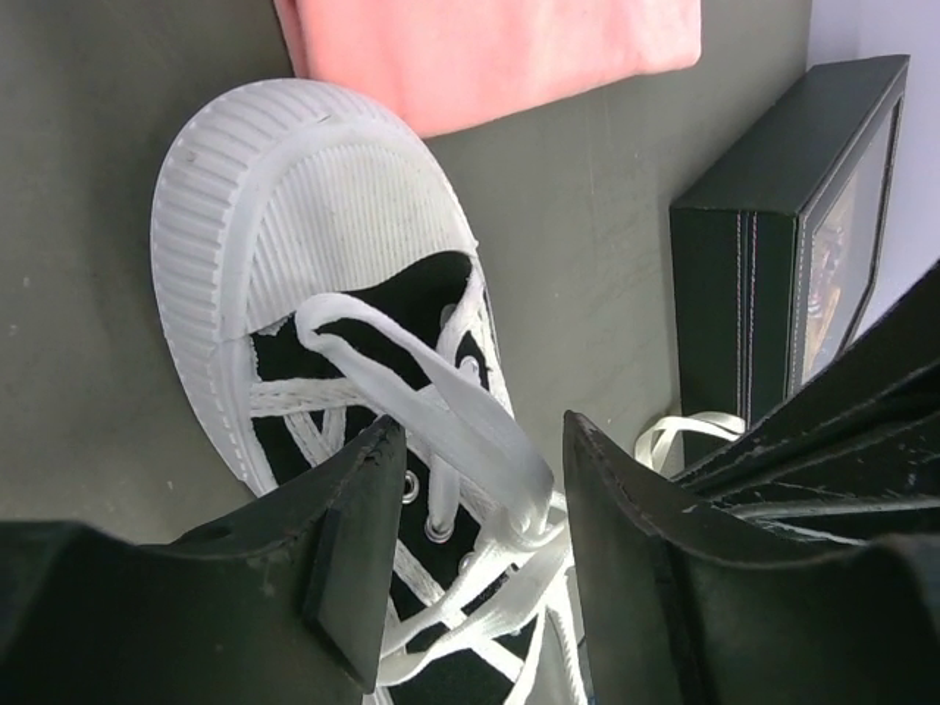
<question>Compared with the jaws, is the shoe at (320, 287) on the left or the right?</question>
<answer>left</answer>
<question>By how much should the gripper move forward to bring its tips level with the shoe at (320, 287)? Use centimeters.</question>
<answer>approx. 1.6 centimetres</answer>
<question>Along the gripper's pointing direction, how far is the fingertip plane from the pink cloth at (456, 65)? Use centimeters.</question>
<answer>approx. 10.8 centimetres</answer>
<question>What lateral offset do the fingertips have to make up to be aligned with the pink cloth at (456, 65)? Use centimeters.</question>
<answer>left 0.9 centimetres</answer>
